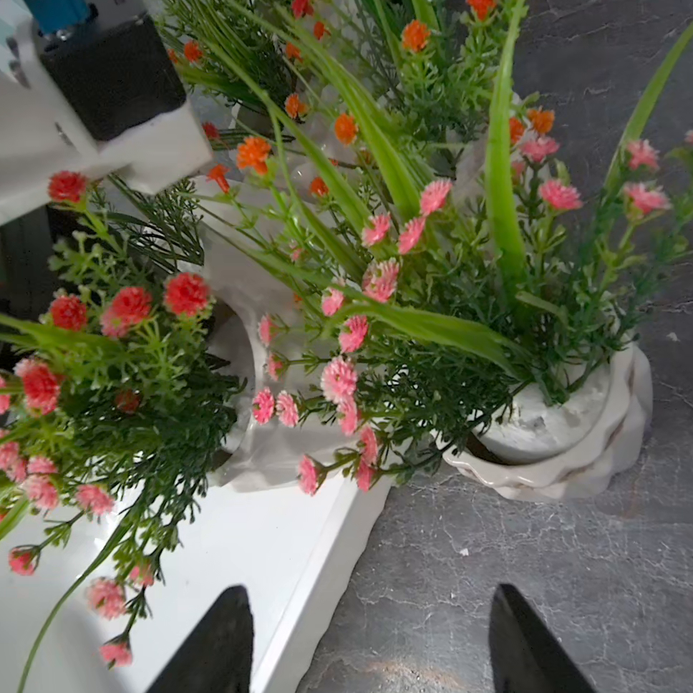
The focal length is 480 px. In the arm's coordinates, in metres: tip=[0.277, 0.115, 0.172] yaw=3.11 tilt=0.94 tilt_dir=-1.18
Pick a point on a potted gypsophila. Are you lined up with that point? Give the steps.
Potted gypsophila: pixel (472, 314)
Where the gripper would land if lowered straight down: (543, 585)
Offset right in the image ~ 0.014 m, ignoring height (the point only appears left of the landing spot because of the viewpoint)
Offset up in the image ~ 0.073 m
Image right, in the arm's axes = (cos(yaw), sin(yaw)) = (cos(3.11), sin(3.11)) = (-1.000, 0.032)
Image up, in the arm's axes = (-sin(yaw), cos(yaw)) = (-0.032, -1.000)
Move = offset right * image right + offset up * image up = 0.014 * (-1.000, 0.032) + 0.073 * (-0.032, -1.000) = (-0.016, -0.073) m
Target = tip + move = (0.277, 0.115) + (-0.016, -0.073) = (0.261, 0.042) m
Distance to move = sqrt((-0.016)**2 + (-0.073)**2) = 0.075 m
Lined up (within 0.02 m)? 0.075 >= 0.02, so no
